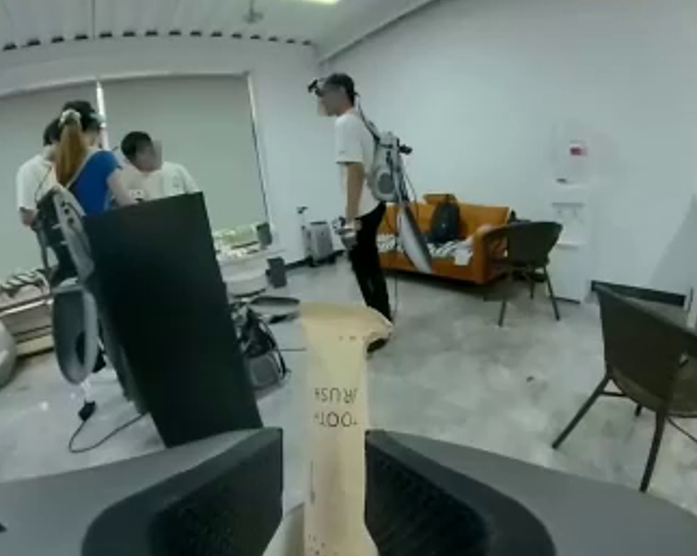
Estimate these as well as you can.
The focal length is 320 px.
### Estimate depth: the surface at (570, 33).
Its depth is about 1.84 m.

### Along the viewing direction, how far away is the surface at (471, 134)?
It's 2.75 m away.

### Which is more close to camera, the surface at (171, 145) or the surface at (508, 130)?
Pretty sure it's the surface at (508, 130).

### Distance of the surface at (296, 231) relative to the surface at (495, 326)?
Just about 2.84 m.

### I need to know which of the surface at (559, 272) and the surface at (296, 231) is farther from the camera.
the surface at (296, 231)

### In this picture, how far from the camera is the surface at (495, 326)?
Maybe 2.06 m.

